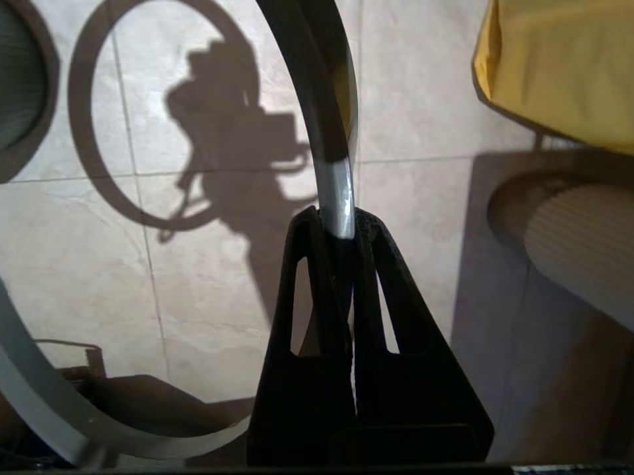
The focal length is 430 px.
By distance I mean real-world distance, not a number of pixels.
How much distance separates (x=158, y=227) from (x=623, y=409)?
0.993 meters

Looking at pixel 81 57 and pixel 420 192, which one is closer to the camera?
pixel 81 57

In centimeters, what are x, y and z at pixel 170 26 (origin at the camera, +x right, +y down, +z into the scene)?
(-17.7, -25.4, 50.5)

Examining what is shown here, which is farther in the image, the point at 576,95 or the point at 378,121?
the point at 378,121

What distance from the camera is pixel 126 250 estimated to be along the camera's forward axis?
0.589m

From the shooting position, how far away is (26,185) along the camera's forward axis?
21.09 inches

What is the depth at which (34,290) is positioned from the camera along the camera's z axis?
1.914 feet

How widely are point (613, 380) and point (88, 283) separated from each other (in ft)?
3.316

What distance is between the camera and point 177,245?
0.601m

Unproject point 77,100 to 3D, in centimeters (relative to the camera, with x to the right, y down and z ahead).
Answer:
(-29.6, -16.9, 51.4)

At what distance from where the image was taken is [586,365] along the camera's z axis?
855 millimetres

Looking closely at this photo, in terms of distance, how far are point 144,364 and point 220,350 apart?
0.120 m

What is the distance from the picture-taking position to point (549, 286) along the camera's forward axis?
76.7cm

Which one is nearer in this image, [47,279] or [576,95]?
[576,95]

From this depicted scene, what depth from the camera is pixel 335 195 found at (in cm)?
12.5

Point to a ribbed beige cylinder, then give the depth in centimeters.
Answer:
(620, 264), 46.2 centimeters

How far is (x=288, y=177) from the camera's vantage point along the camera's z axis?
599mm

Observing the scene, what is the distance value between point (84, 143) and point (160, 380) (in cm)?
38.0
